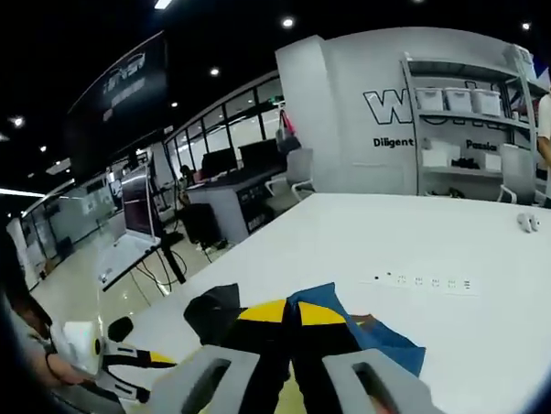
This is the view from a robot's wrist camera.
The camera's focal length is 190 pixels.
The surface at (x=430, y=147) or the surface at (x=407, y=325), farther from camera? Answer: That would be the surface at (x=430, y=147).
Depth-wise, the surface at (x=422, y=204) or the surface at (x=234, y=115): which comes first? Answer: Closer: the surface at (x=422, y=204)
Which of these two is further from the camera: the surface at (x=412, y=158), the surface at (x=230, y=106)? Answer: The surface at (x=230, y=106) is deeper.
Distance of the surface at (x=249, y=114) from the lens? Answer: Somewhere near 3.66 m.
Checking: how far is the surface at (x=430, y=147) from the surface at (x=234, y=115)? Answer: Approximately 3.74 m.
What's the spatial distance between the surface at (x=230, y=106) and the surface at (x=407, y=325)? Answer: It's about 4.54 m.
